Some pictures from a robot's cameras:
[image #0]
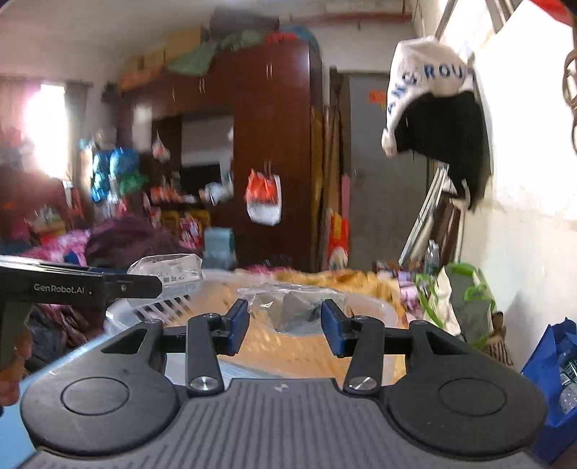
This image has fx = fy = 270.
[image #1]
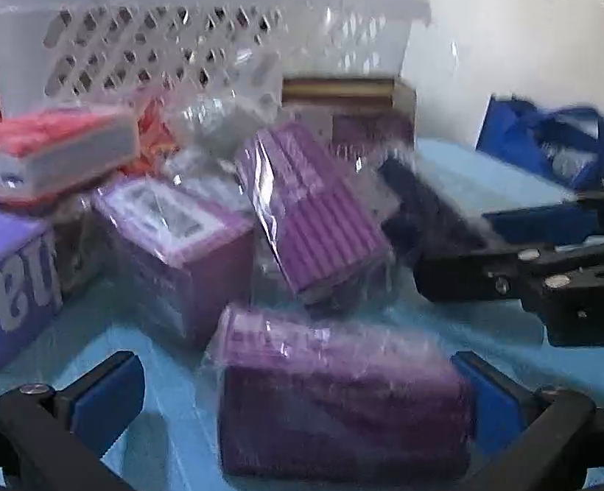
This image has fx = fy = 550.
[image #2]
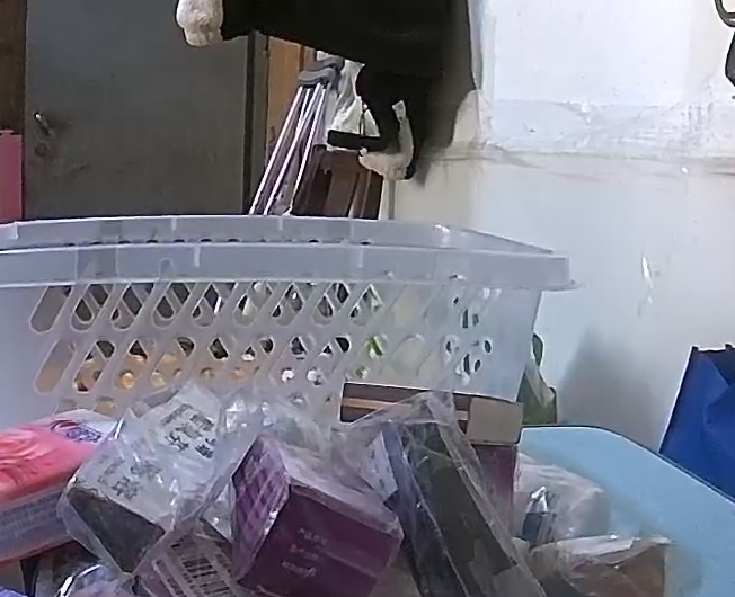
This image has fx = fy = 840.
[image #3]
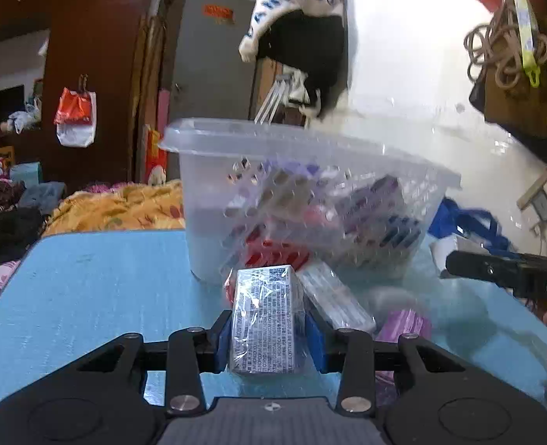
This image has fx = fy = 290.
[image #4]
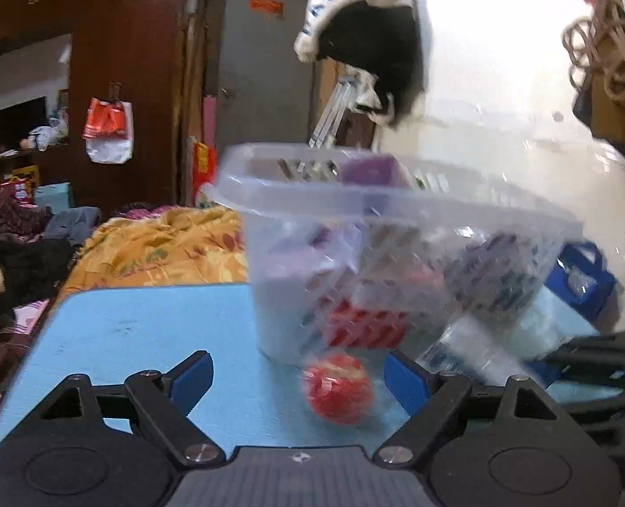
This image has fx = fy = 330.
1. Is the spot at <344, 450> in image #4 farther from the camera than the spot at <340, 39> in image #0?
Nope.
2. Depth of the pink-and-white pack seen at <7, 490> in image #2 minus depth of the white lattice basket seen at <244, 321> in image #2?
Approx. -0.10 m.
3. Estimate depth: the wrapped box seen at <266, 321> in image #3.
Approx. 0.13 m.
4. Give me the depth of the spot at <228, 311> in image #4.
Approx. 0.27 m.
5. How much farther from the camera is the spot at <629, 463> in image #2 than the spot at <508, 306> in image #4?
0.27 m.
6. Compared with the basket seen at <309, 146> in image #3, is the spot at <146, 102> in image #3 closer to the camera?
Nope.
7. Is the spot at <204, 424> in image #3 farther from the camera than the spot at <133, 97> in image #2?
Nope.
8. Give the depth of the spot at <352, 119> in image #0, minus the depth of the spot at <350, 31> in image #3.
1.20 m.
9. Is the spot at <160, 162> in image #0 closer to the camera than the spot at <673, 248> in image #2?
Nope.
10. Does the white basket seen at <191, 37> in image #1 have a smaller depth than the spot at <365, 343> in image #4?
Nope.
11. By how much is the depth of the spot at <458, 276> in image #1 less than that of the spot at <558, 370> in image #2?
1.06 m.
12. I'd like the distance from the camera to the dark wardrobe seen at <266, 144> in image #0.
Approx. 2.38 m.
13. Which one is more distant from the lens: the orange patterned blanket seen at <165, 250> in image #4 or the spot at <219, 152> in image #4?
The spot at <219, 152> in image #4.
